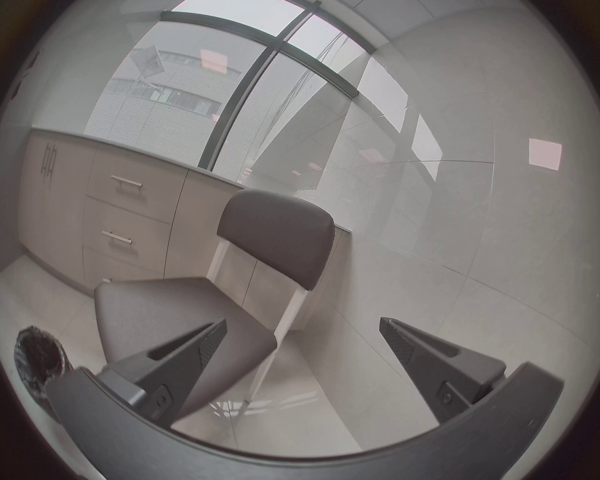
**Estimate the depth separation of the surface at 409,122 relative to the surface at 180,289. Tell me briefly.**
Estimated 0.23 m.

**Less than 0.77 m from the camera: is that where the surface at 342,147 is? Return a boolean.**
False

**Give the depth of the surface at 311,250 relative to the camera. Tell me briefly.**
The depth is 0.38 m.

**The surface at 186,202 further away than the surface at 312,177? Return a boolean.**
False

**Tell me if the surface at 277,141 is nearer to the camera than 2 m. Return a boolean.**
True

